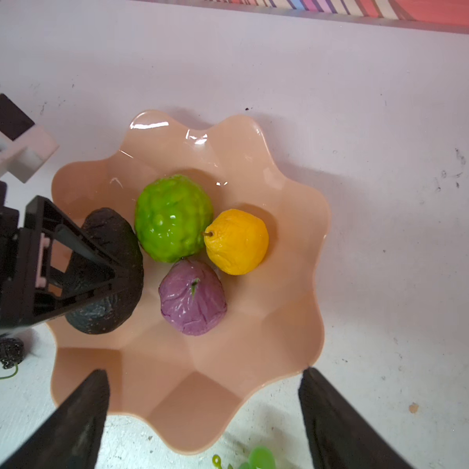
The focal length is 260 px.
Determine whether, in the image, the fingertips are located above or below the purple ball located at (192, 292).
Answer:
Below
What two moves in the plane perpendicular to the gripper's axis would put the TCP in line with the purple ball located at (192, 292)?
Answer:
0.8 cm left, then 4.0 cm down
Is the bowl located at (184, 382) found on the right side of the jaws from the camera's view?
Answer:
No
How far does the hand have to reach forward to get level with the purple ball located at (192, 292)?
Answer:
9.8 cm
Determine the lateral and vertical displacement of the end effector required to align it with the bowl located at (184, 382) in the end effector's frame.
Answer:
1.5 cm left, then 10.7 cm down
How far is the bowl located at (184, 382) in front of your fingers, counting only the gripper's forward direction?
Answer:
7.6 cm
